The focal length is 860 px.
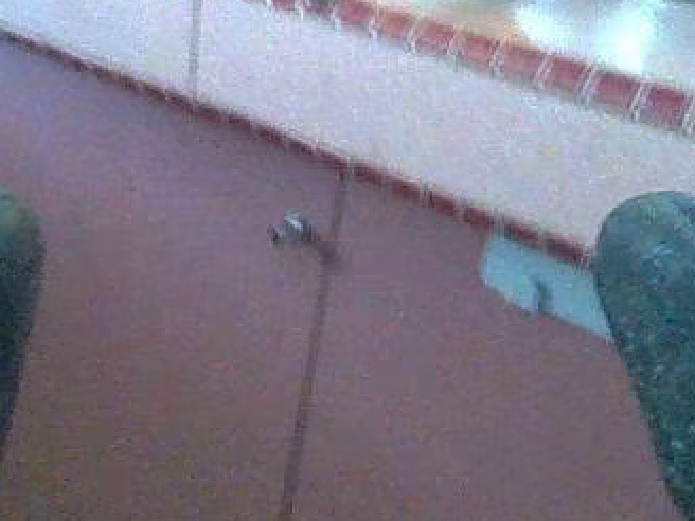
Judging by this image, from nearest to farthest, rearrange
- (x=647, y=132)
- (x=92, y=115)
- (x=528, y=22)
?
1. (x=647, y=132)
2. (x=528, y=22)
3. (x=92, y=115)

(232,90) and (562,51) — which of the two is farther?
(232,90)

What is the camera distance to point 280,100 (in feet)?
1.36

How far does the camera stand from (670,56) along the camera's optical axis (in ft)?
1.20

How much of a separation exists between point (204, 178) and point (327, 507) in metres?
0.26

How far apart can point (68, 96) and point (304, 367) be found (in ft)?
0.81

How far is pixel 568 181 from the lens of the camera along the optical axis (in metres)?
0.36

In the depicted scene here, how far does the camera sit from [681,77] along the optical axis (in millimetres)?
344

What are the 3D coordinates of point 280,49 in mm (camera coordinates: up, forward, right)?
(101, 402, -32)

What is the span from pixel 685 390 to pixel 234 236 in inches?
18.67

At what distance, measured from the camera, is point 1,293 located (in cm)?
8.1

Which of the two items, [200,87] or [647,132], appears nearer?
[647,132]

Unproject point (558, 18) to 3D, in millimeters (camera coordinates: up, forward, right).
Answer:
(113, 397, 97)

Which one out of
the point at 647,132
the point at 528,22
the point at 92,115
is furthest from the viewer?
the point at 92,115

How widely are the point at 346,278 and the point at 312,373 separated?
0.09 meters

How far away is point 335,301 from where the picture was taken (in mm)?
530

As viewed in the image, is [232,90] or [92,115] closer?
[232,90]

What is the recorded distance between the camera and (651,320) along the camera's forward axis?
94mm

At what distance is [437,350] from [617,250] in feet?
1.34

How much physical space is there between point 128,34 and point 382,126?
15.8 centimetres

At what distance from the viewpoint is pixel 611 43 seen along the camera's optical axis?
0.37 meters

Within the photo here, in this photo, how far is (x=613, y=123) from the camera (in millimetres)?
337

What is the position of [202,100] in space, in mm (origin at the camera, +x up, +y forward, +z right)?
(85, 442, -77)
